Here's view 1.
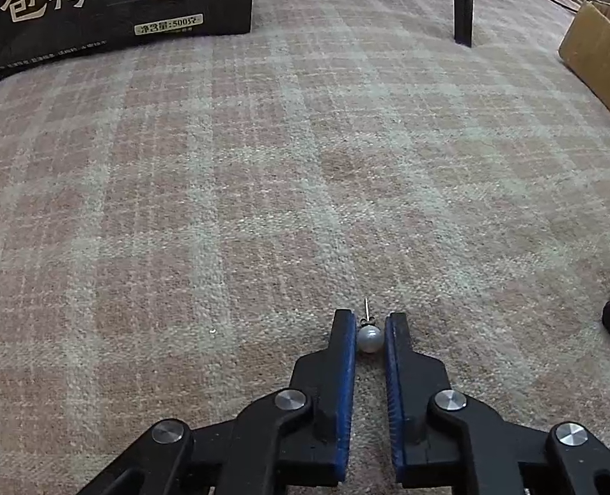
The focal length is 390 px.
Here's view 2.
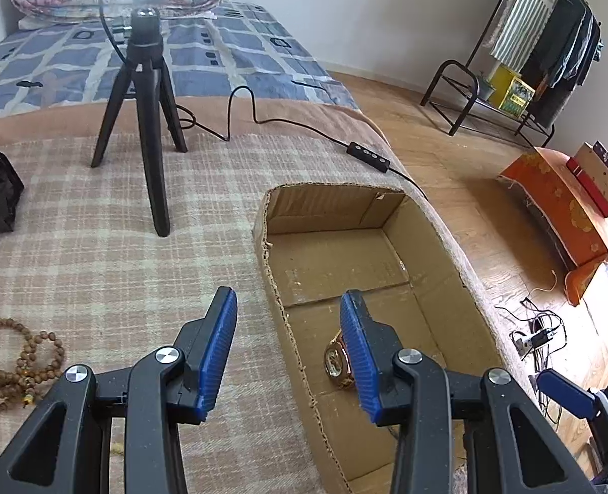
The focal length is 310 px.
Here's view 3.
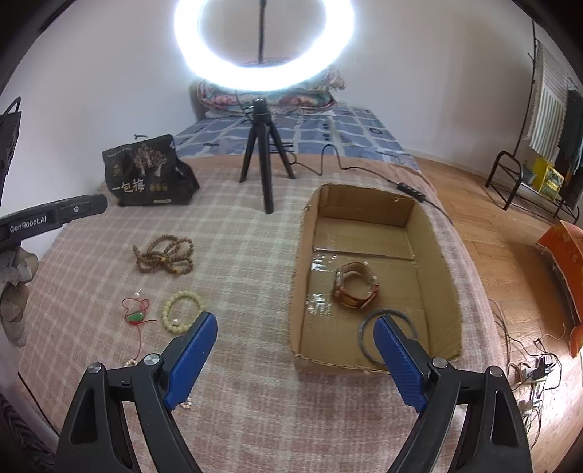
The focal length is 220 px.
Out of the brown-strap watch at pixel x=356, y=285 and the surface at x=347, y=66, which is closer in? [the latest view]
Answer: the brown-strap watch at pixel x=356, y=285
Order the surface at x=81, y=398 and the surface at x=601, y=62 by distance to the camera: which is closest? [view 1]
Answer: the surface at x=81, y=398
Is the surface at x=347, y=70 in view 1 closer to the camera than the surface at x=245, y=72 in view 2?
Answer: yes
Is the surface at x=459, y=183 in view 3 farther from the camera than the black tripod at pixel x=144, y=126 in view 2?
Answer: yes
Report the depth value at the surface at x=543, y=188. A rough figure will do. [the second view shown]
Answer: around 1163 mm
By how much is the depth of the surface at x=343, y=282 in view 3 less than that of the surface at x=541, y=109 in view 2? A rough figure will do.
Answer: 1364 mm
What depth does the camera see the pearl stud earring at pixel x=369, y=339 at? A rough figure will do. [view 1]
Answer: around 118 mm
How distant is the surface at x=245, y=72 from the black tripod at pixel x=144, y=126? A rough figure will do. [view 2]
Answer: around 434 mm
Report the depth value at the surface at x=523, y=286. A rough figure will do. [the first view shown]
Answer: around 134 mm
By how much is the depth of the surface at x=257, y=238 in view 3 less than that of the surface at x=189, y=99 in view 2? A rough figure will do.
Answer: 76 mm
